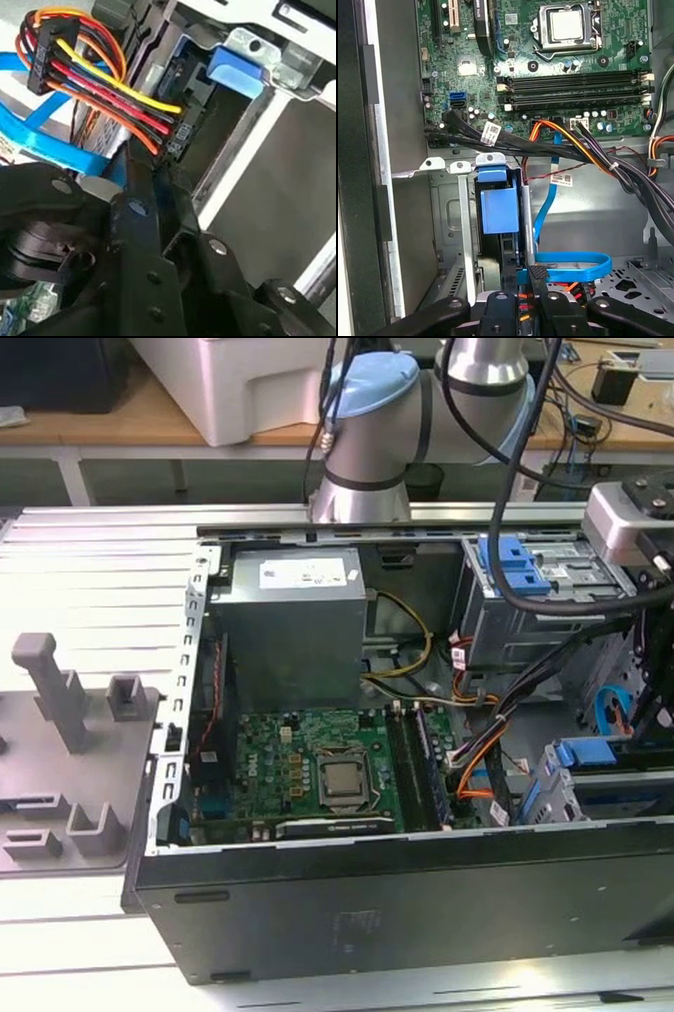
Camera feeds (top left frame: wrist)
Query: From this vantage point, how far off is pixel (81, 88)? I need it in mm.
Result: Approximately 156 mm.
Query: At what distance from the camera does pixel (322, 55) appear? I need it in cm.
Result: Approximately 15 cm.
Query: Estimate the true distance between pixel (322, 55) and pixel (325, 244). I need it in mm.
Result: Approximately 66 mm.
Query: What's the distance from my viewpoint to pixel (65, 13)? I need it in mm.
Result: Approximately 164 mm.
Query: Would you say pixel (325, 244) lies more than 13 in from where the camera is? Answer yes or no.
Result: No.
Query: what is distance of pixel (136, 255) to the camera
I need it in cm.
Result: Approximately 10 cm.
